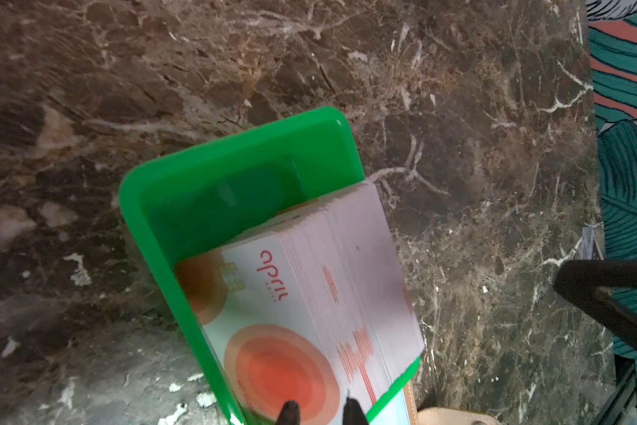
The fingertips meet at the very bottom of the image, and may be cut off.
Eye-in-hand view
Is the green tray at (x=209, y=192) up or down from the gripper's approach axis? It's up.
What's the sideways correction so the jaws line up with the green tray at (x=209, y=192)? For the green tray at (x=209, y=192): 0.051 metres left.
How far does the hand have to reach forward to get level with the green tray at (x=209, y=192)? 0.076 metres along the approach axis.
